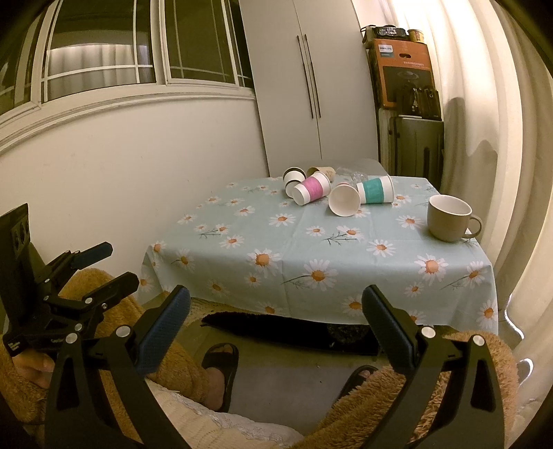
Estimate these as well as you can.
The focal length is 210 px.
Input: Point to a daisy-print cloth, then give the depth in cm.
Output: (310, 249), 38.8 centimeters
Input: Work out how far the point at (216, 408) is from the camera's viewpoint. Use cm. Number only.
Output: 42.2
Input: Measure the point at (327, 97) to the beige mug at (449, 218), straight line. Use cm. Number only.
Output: 156.9
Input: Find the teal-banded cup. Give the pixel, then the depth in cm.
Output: (374, 189), 47.1 centimeters
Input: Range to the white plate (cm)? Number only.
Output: not in this picture
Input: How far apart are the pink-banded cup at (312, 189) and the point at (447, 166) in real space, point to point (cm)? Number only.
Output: 100.2
